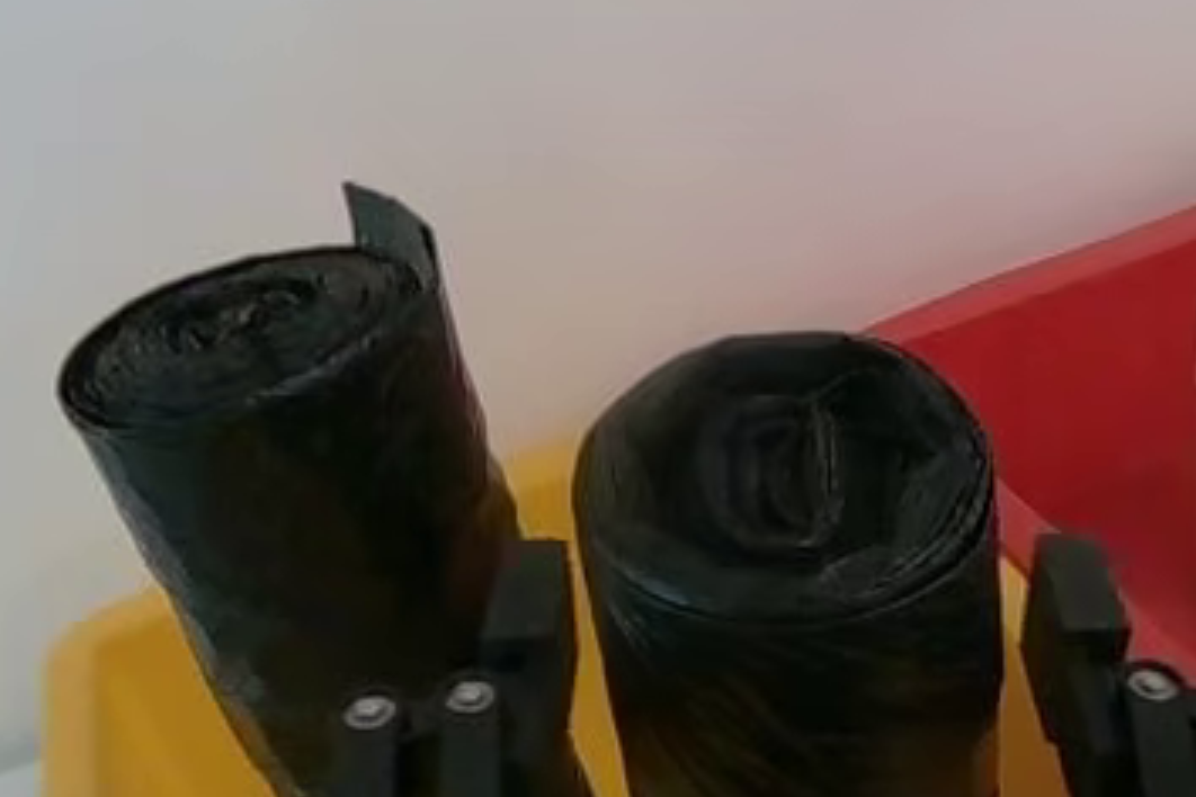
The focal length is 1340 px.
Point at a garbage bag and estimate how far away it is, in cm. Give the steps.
Position in the image: (792, 535)
Opposite edges: (590, 610), (999, 593)
Size in pixels = √((999 - 590)² + (610 - 593)²) = 409 px
Physical size ≈ 4.5 cm
Distance = focal length · physical size / size in pixels = 1340 · 4.5 / 409 = 14.7 cm
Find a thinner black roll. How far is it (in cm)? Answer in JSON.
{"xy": [288, 444], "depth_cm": 15.2}
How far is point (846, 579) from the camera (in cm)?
14.0
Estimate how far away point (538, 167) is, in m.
0.337
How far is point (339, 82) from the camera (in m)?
0.306
